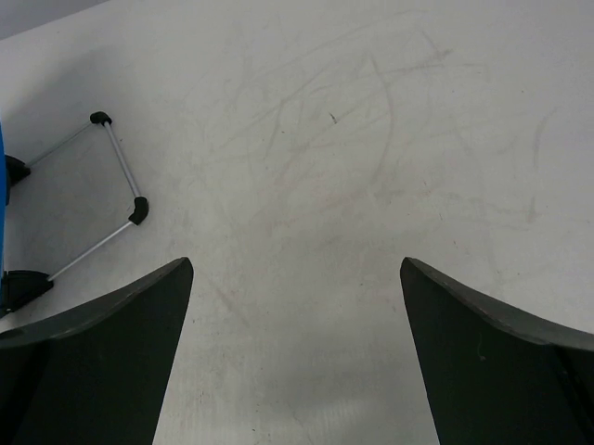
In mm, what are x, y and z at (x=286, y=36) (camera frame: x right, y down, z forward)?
(-12, -196, 369)

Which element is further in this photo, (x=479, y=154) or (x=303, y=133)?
(x=303, y=133)

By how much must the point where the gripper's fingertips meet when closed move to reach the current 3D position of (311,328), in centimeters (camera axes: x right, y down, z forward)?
(1.0, 5.1, 9.7)

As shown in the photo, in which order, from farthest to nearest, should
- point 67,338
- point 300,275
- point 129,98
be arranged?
1. point 129,98
2. point 300,275
3. point 67,338

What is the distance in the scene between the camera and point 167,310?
12.4 cm

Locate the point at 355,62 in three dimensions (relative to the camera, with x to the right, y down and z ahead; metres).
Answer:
(0.053, -0.152, 0.332)

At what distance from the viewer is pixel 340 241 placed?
0.879 feet

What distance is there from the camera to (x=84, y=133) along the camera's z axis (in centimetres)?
38.3

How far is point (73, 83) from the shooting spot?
424mm

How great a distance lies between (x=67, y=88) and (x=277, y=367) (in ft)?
1.34

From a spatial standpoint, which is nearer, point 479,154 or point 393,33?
point 479,154

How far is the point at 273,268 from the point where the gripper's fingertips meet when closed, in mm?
123

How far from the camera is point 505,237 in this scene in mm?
240

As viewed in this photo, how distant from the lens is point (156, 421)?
0.384 ft

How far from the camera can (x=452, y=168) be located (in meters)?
0.27

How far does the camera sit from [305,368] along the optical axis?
0.773 ft

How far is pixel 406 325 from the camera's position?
234 millimetres

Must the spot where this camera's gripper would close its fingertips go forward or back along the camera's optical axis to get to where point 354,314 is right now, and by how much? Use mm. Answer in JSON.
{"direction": "forward", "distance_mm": 95}

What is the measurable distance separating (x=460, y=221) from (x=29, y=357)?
250 millimetres

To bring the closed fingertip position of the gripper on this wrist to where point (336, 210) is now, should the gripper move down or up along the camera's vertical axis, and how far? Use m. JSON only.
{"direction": "up", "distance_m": 0.030}

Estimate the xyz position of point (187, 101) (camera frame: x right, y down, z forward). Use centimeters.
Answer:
(-11.1, -12.6, 36.1)

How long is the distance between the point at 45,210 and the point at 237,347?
0.25m

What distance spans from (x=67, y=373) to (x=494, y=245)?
0.24 m

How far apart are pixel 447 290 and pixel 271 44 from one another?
1.109 feet

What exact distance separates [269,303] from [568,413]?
21.1cm

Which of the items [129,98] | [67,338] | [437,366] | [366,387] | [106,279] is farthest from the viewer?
[129,98]

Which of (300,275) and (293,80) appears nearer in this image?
(300,275)
